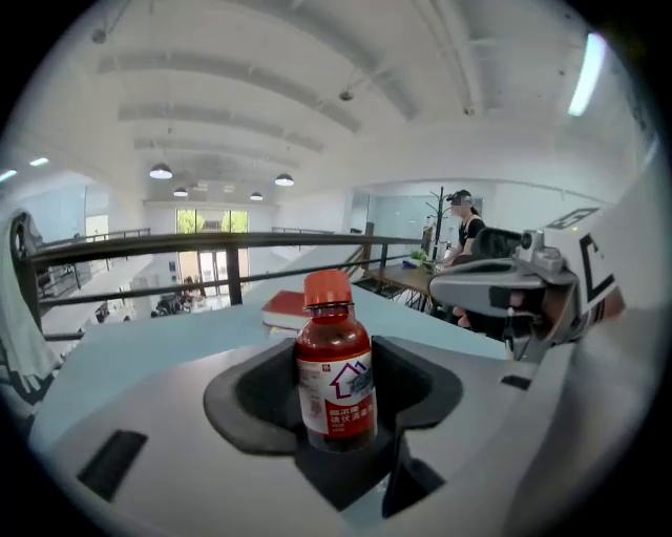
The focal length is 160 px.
Which is nearer to us in this shot, pixel column 246, row 148 or pixel column 375, row 326? Answer: pixel column 375, row 326
which is deeper pixel column 408, row 262 or pixel column 341, row 376 Answer: pixel column 408, row 262
Pixel column 341, row 189: less than 2.5 m from camera? Yes or no? Answer: no
what is distance between pixel column 246, row 148 and pixel column 413, row 142
Use meters. Answer: 4.88
Tell me the distance between the camera and pixel column 428, row 176. Use meters. Answer: 2.76
